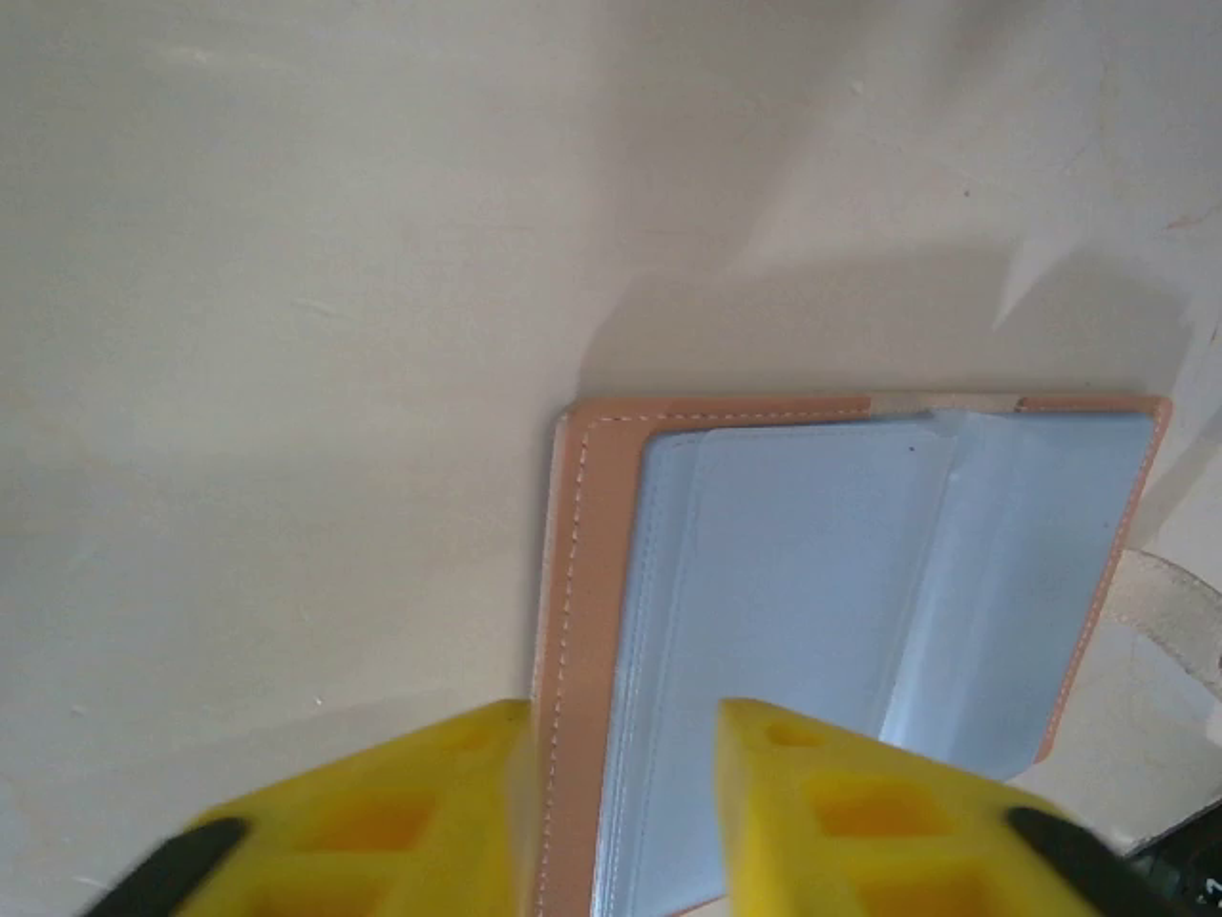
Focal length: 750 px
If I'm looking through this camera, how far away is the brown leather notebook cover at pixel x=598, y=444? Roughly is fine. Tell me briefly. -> The brown leather notebook cover at pixel x=598, y=444 sits 11 cm from the camera.
